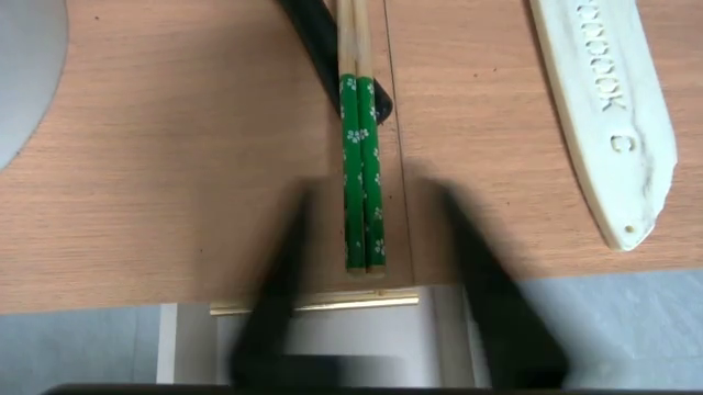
Q1. How long would a straight line from the point at 34,181 to the point at 212,49 be?
A) 60 millimeters B) 98 millimeters C) 159 millimeters
A1. B

Q2. How far into the scene is the point at 241,194, counting from the camera?
A) 111 millimeters B) 163 millimeters
A2. B

Q3. What distance is the point at 554,109 from the camera at?
A) 675 millimeters B) 1330 millimeters C) 342 millimeters D) 174 millimeters
A3. D

Q4. Where along the depth axis is the point at 212,49, counting from the camera?
A) 262 millimeters B) 171 millimeters
A4. B

Q5. Quick check: how far is the point at 554,109 from the point at 67,264?
A) 493 millimeters B) 233 millimeters
A5. B

Q6. what depth is the point at 34,181 at
A) 711 millimeters B) 156 millimeters C) 429 millimeters D) 259 millimeters
A6. B

Q7. I'd like the distance from the camera to the point at 87,293.
A) 95 millimeters B) 153 millimeters
A7. B

Q8. The point at 87,293 is how far from the point at 241,194?
A) 40 millimeters B) 77 millimeters
A8. B

